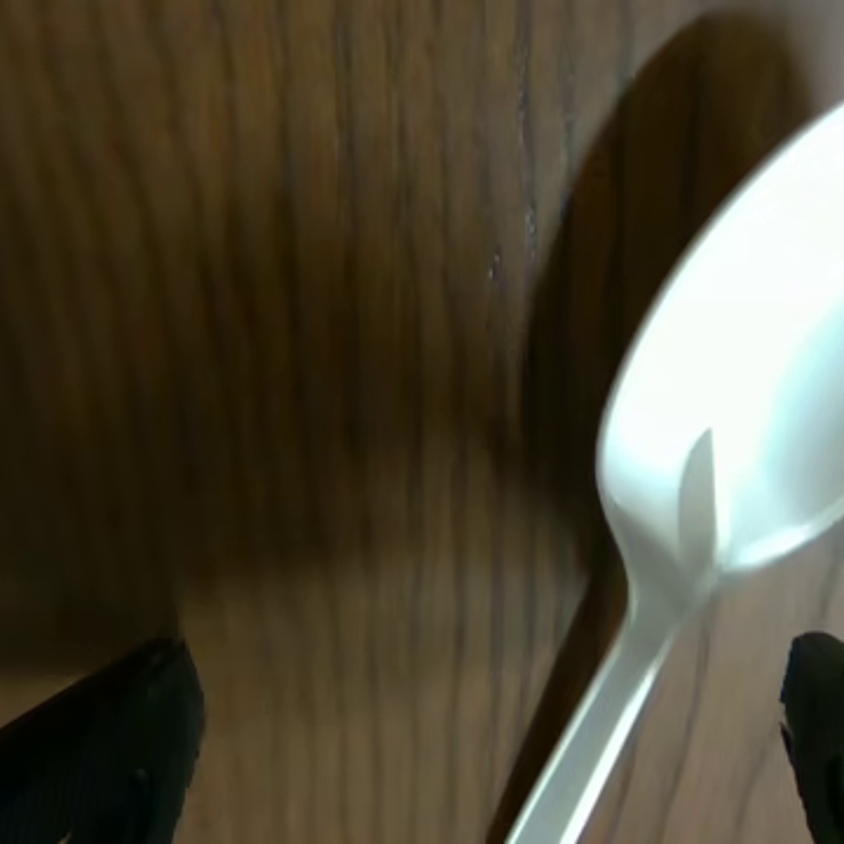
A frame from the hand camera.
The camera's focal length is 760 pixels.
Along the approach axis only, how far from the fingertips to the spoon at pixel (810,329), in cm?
0.9 cm

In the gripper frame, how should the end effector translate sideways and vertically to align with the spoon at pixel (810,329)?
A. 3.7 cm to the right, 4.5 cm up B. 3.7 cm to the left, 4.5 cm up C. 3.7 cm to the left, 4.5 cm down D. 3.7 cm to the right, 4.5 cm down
A

